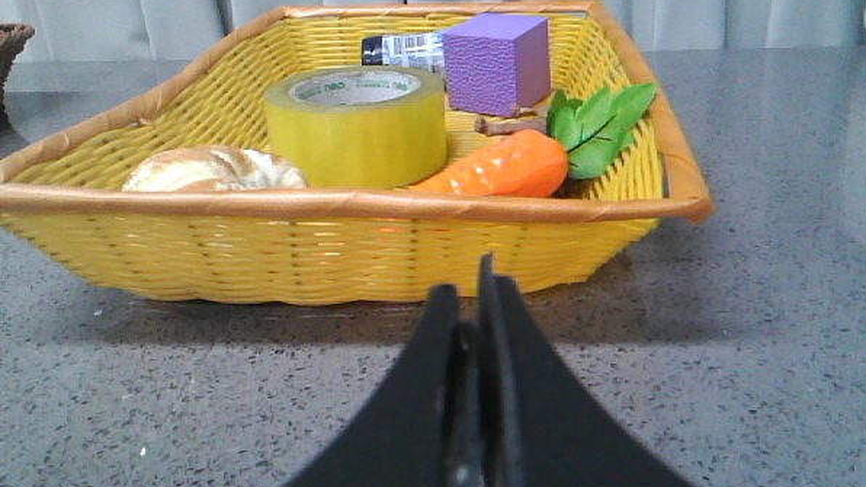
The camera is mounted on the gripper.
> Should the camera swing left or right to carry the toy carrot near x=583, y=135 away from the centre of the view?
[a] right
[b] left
b
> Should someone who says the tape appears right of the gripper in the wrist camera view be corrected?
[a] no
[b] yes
b
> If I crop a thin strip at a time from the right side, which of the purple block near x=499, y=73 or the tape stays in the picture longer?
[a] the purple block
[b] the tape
b
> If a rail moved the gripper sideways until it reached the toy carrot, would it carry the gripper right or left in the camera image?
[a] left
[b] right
b
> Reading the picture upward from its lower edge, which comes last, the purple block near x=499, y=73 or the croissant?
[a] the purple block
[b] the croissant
a
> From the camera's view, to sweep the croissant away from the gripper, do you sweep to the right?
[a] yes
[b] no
b
